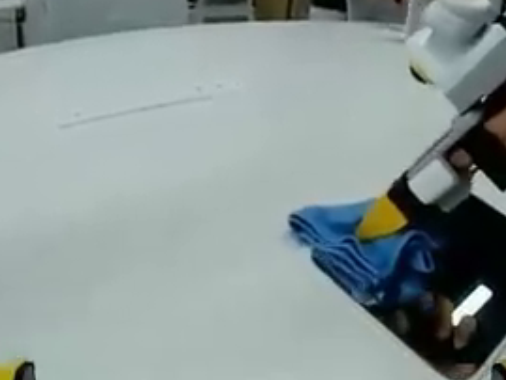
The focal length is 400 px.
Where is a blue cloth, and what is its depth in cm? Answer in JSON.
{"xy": [386, 269], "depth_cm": 28.7}
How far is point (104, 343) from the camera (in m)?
0.24
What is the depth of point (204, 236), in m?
0.35
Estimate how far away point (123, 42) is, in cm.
103.6
